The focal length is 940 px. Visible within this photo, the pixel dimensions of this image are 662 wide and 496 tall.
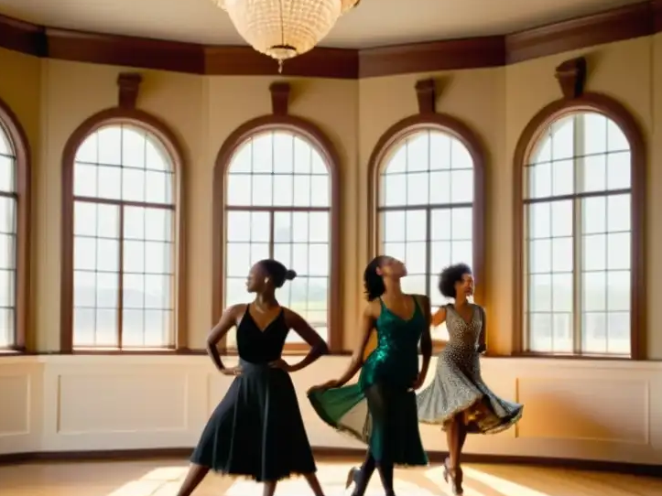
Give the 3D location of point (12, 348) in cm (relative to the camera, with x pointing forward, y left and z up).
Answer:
(804, 272, -86)

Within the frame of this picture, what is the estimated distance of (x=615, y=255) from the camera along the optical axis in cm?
781

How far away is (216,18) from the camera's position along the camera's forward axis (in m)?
8.04

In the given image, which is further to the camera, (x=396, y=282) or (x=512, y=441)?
(x=512, y=441)

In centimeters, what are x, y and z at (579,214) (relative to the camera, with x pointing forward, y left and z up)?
(803, -212, 28)

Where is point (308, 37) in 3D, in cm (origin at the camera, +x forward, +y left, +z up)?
(514, 12, 114)

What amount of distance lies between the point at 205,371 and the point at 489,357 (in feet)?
8.29

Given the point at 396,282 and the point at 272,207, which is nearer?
the point at 396,282

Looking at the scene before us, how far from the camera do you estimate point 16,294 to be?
8.08 meters

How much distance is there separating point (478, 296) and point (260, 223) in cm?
212

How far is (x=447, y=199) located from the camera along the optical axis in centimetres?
856

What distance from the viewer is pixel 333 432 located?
8457 millimetres

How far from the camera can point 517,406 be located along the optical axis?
21.6 ft

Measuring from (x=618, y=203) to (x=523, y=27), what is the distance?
1752mm

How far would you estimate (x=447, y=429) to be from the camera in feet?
21.6

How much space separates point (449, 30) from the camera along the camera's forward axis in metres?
8.32

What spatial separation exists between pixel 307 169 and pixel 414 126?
1.08 metres

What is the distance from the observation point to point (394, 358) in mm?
5266

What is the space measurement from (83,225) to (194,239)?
3.24 feet

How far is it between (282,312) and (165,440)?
145 inches

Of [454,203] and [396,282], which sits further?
[454,203]
